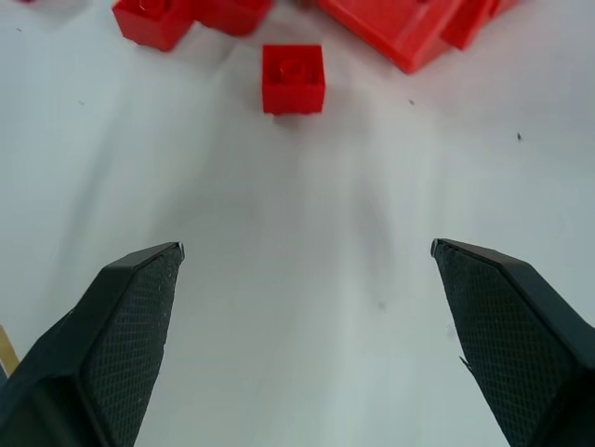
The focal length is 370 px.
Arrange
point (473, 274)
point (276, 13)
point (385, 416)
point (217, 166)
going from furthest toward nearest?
point (276, 13) > point (217, 166) > point (385, 416) > point (473, 274)

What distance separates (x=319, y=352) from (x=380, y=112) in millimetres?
131

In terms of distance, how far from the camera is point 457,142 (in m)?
0.194

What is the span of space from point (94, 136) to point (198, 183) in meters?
0.066

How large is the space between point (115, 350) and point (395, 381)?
11.4 cm

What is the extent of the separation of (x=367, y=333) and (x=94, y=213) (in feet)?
0.450

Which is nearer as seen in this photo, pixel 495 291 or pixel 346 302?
pixel 495 291

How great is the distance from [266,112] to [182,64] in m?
0.067

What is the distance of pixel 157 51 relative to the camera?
0.733 feet

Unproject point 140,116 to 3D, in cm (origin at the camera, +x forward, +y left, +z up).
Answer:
(20.1, 8.3, 5.7)

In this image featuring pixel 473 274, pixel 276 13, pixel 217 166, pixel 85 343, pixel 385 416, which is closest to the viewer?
pixel 85 343

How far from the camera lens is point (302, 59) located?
0.188 m

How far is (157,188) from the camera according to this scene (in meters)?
0.181

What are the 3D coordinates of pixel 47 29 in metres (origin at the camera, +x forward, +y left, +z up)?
(0.231, 0.154, 0.121)

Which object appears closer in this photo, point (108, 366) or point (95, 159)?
point (108, 366)

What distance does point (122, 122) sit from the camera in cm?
20.0

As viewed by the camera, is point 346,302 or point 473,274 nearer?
point 473,274

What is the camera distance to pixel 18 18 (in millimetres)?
235

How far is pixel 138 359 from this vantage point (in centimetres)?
7.2

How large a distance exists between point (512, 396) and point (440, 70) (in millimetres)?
198

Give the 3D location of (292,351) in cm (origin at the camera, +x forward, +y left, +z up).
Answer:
(14.7, 0.0, -5.2)

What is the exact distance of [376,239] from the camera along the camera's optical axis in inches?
6.68

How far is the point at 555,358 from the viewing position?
59 mm
